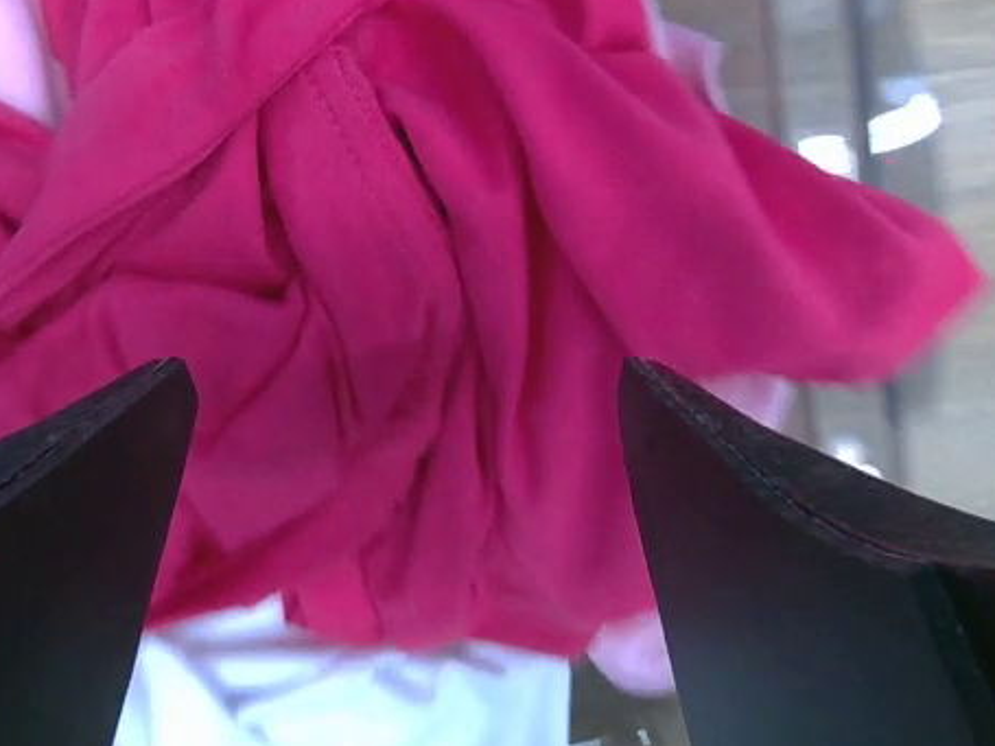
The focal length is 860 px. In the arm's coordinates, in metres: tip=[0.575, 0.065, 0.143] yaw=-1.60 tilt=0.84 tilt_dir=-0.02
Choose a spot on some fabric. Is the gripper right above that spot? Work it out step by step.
Fabric: pixel (379, 165)
Going straight down, the gripper lands at: (411, 345)
Offset right in the picture ≈ -0.007 m
Offset up in the picture ≈ 0.040 m
Picture right, in the arm's axes = (cos(yaw), sin(yaw)) = (cos(-1.60), sin(-1.60)) = (-0.029, -1.000)
Picture up, in the arm's axes = (-sin(yaw), cos(yaw)) = (1.000, -0.029)
Move = offset right * picture right + offset up * picture up = -0.007 * (-0.029, -1.000) + 0.040 * (1.000, -0.029) = (0.040, 0.006) m
Target = tip + move = (0.575, 0.065) + (0.040, 0.006) = (0.615, 0.071) m
Distance to move = sqrt(0.040^2 + 0.006^2) = 0.040 m
Lined up (within 0.02 m)? 0.040 >= 0.02, so no
